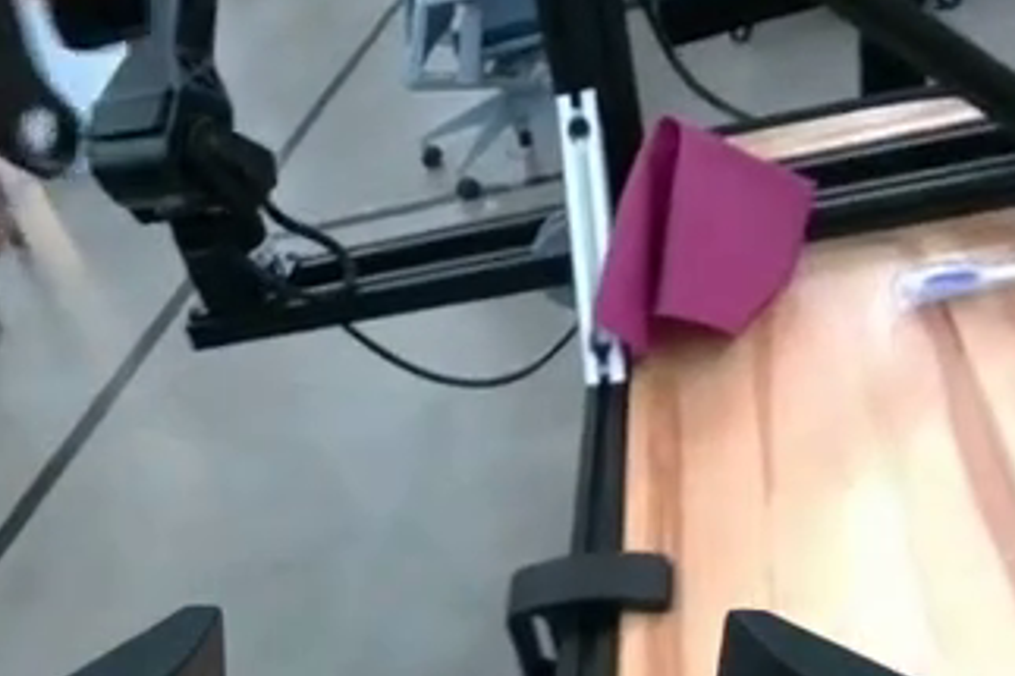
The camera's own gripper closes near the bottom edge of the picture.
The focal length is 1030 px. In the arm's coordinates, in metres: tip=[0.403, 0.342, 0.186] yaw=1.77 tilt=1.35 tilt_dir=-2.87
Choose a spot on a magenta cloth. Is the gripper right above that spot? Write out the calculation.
Magenta cloth: at (714, 205)
Going straight down, the gripper lands: below the image
Offset right in the image ≈ 0.112 m
Offset up in the image ≈ 0.389 m
Image right, in the arm's axes = (cos(yaw), sin(yaw)) = (cos(1.77), sin(1.77)) = (-0.198, 0.980)
Image up, in the arm's axes = (-sin(yaw), cos(yaw)) = (-0.980, -0.198)
Move = offset right × image right + offset up × image up = 0.112 × (-0.198, 0.980) + 0.389 × (-0.980, -0.198) = (-0.403, 0.033) m
Target = tip + move = (0.403, 0.342) + (-0.403, 0.033) = (0.000, 0.375) m
Distance to move = √((-0.403)² + 0.033²) = 0.404 m
Lined up (within 0.02 m)? 0.404 ≥ 0.02, so no
